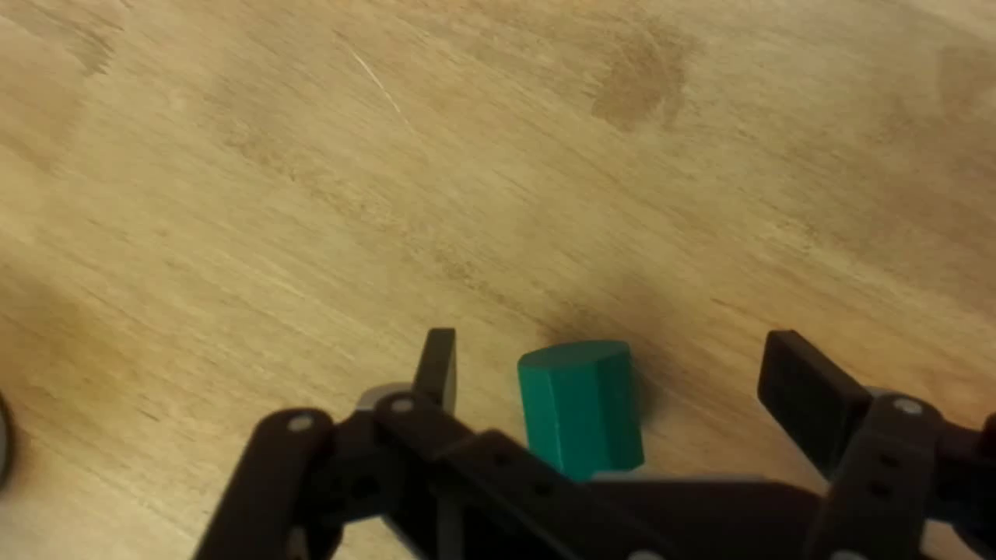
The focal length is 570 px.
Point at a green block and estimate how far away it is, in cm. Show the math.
Pixel: (576, 376)
Edge pixels: (525, 418), (636, 403)
Apparent size = √((636 − 525)² + (418 − 403)²) = 112 px
Physical size ≈ 3.6 cm
Distance = focal length × physical size ÷ apparent size = 570 × 3.6 ÷ 112 = 18.3 cm
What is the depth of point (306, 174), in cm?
22.4
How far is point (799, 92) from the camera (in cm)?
19.4
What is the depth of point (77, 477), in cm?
24.9
